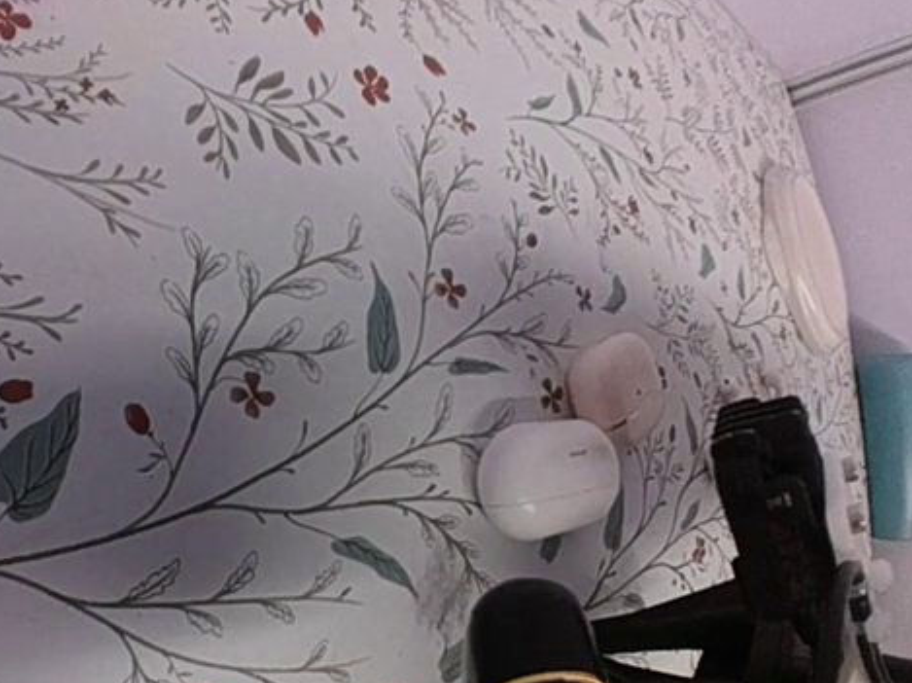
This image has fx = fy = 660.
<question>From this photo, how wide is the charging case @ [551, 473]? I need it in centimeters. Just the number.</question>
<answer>3.7</answer>
